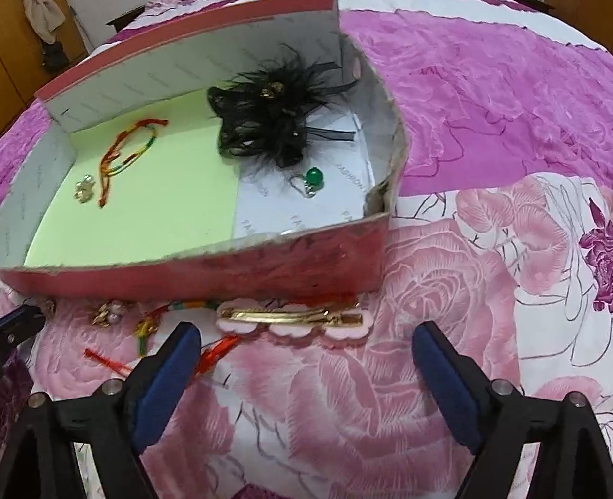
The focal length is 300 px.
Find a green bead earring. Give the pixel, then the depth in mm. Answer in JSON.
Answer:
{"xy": [312, 181], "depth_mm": 158}

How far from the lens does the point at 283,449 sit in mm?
96

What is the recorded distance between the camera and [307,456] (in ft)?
0.306

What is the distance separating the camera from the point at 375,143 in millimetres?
154

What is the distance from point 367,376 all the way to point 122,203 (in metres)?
0.184

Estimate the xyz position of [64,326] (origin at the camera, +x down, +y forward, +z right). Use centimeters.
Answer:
(4.7, 13.6, -14.7)

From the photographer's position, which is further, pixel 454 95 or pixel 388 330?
pixel 454 95

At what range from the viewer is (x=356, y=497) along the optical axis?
8.2cm

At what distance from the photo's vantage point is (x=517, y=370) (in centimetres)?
9.7

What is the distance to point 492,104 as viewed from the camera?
0.187 meters

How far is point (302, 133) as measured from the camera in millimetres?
153

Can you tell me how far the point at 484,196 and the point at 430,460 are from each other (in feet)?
0.425

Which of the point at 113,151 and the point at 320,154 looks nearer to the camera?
the point at 320,154

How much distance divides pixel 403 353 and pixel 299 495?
69 mm

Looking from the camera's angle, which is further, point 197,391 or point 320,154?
point 320,154

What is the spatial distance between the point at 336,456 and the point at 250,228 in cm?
11.3

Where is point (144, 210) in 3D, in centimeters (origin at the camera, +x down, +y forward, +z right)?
(-2.4, 17.1, -10.3)

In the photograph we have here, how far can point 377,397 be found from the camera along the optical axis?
102 millimetres
